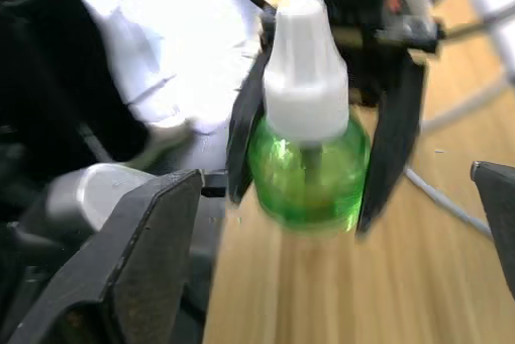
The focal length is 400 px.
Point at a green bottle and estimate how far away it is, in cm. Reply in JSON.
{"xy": [309, 149], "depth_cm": 12.8}
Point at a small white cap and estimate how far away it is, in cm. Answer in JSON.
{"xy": [304, 78], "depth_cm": 11.4}
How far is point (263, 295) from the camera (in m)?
0.323
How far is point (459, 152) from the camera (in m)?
0.377
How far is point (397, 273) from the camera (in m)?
0.320
